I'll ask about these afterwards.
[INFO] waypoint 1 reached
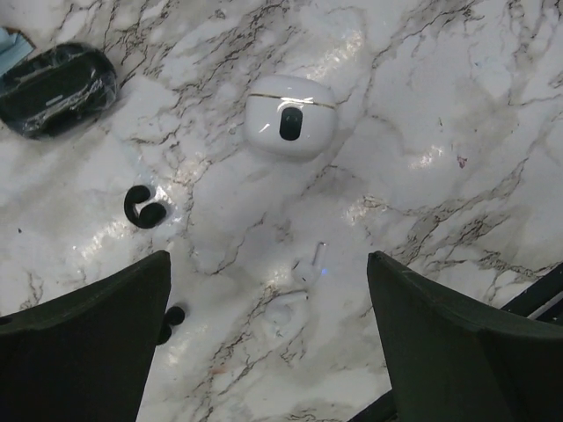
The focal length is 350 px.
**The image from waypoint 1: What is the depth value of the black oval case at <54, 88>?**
0.181 m

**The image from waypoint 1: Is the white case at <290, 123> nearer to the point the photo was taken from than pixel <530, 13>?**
Yes

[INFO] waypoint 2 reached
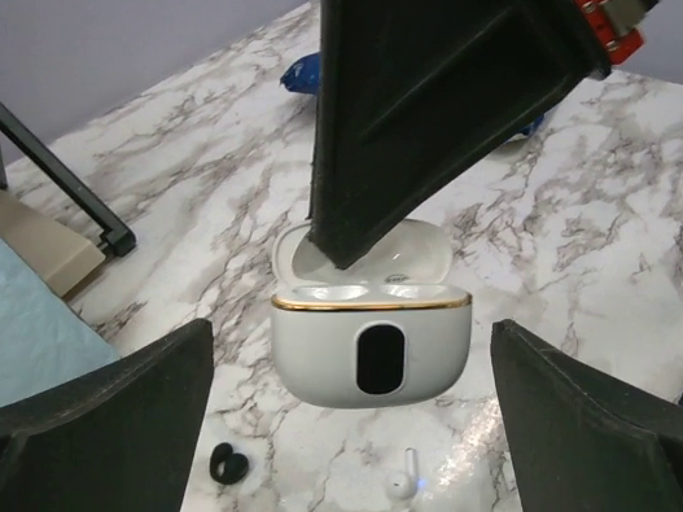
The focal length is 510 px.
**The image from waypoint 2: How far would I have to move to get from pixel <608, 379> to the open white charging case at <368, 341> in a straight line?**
0.052 m

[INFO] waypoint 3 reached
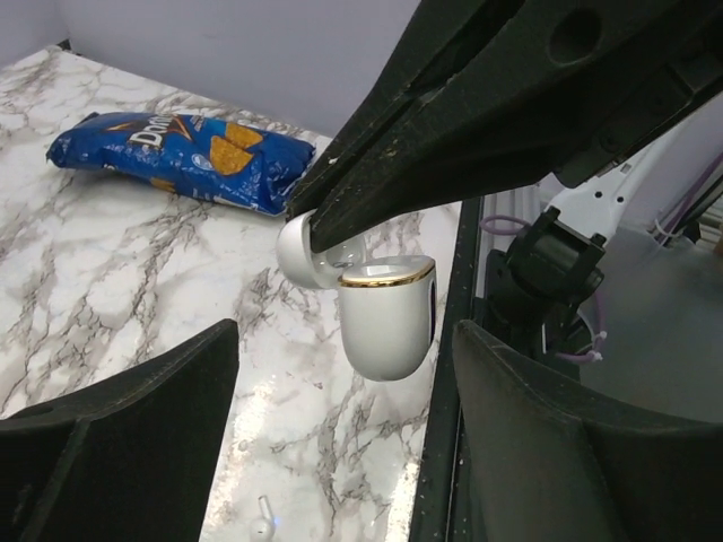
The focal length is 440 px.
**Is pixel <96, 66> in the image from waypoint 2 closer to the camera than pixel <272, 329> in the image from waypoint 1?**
No

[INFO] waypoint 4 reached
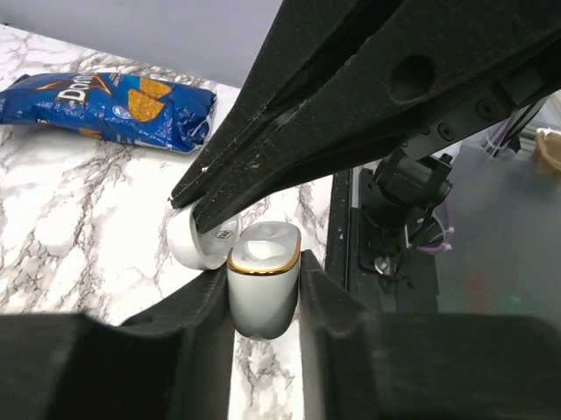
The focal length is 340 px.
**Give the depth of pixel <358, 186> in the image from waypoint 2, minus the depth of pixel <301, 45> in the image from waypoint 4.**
0.065 m

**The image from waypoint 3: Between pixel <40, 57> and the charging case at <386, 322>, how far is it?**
0.846 m

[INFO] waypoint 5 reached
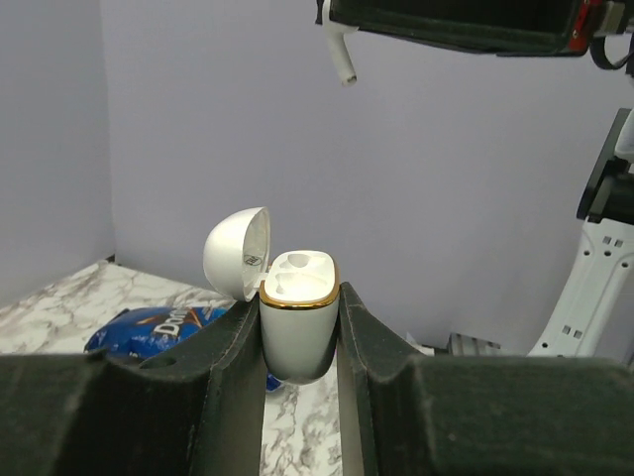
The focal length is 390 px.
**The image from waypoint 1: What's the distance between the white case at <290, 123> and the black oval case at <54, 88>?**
0.128 m

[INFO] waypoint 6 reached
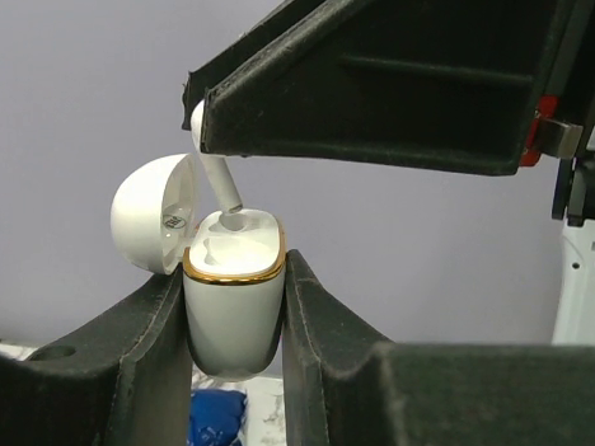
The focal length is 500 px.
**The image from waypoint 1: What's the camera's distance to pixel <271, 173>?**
0.223 m

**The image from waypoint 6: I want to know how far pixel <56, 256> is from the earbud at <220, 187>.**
0.749 m

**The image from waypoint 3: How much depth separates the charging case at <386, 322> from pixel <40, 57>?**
0.574 m

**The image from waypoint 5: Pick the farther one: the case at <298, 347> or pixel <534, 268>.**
Pixel <534, 268>

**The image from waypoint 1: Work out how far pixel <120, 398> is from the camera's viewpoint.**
0.103 m

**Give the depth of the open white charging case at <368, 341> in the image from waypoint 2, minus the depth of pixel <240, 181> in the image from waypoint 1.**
-0.101 m

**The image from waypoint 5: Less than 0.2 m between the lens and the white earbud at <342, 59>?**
Yes

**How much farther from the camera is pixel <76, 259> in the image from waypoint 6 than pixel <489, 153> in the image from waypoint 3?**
0.658 m

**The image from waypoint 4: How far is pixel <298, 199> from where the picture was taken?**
0.518 m

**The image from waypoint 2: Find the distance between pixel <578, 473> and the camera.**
0.084 m

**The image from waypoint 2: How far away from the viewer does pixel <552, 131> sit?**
0.524 m

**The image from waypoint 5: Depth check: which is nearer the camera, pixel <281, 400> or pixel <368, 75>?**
Pixel <281, 400>

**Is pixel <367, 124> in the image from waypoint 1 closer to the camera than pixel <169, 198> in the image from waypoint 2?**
Yes

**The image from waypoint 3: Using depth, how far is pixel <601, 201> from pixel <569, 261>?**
0.060 m

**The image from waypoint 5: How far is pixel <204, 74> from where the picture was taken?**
0.688 m

